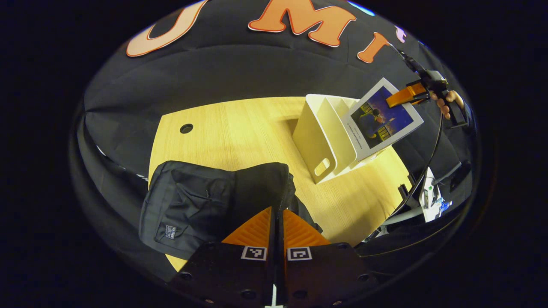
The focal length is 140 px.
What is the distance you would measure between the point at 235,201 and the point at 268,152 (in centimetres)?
21.5

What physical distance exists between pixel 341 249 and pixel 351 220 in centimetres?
41.8

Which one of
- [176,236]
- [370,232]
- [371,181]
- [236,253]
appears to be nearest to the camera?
[236,253]

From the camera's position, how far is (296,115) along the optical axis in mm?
587

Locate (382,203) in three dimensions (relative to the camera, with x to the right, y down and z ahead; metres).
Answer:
(0.465, 0.225, 0.412)

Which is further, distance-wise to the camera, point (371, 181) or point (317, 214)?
point (371, 181)

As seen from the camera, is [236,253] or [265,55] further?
[265,55]

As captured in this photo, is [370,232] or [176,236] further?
[370,232]

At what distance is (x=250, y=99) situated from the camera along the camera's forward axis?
0.60 meters

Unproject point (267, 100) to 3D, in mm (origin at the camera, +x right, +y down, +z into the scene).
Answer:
(-28, -311, 612)

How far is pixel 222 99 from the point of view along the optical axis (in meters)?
0.53

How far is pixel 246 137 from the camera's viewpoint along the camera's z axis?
0.47m

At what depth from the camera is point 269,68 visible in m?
0.43

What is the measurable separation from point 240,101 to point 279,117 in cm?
21.1

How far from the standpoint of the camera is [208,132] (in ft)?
1.50

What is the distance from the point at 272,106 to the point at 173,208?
0.59m

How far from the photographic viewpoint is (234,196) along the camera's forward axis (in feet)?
1.05

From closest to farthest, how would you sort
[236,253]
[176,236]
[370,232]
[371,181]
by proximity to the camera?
[236,253] < [176,236] < [370,232] < [371,181]

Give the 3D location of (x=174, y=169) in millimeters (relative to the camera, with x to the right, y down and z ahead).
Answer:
(-256, 36, 288)

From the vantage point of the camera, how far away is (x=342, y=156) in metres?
0.39

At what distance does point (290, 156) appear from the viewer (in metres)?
0.46

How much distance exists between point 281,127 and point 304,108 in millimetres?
163

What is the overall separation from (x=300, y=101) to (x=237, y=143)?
43.4cm
